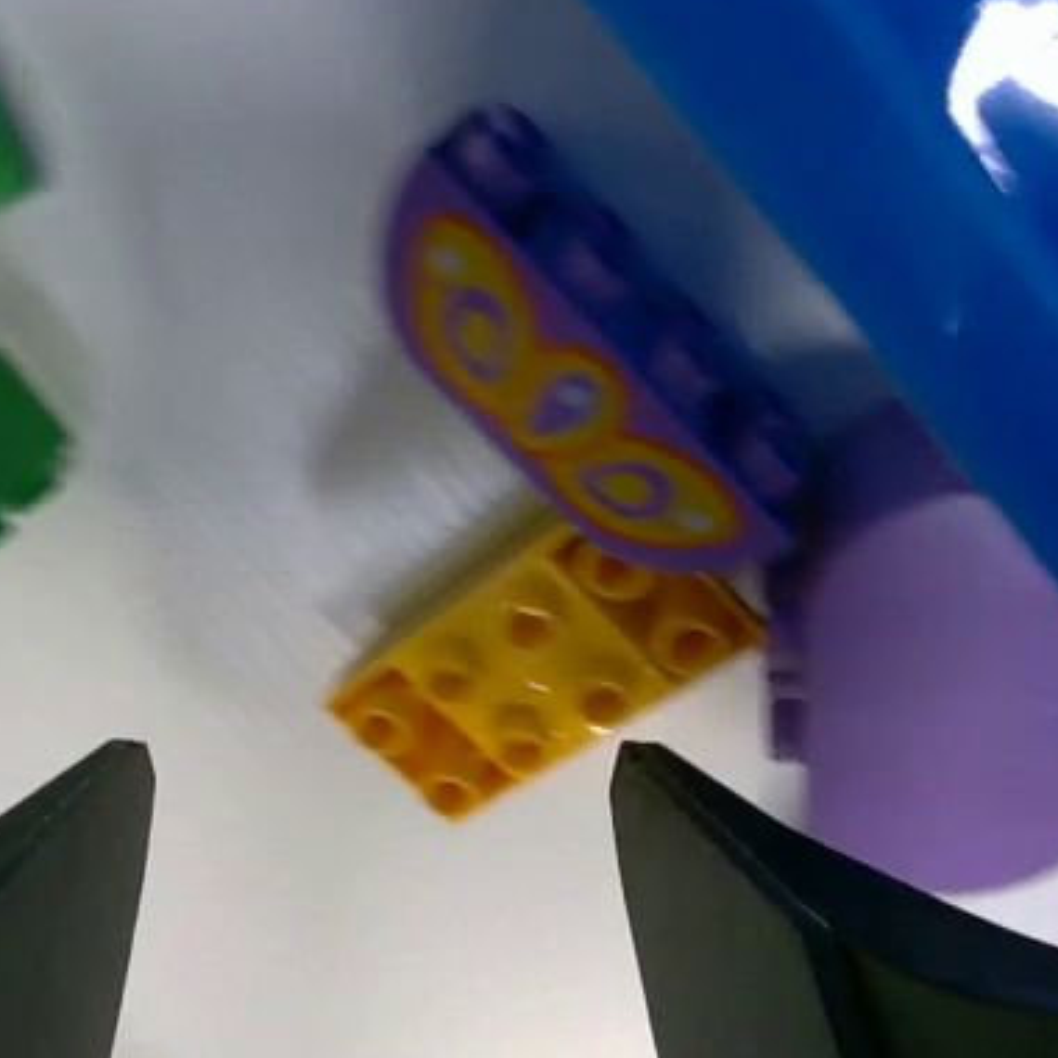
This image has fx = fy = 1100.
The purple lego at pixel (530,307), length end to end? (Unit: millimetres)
approximately 61 millimetres
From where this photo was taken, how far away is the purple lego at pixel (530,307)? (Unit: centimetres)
approximately 12.3 centimetres
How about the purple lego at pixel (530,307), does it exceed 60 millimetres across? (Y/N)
N
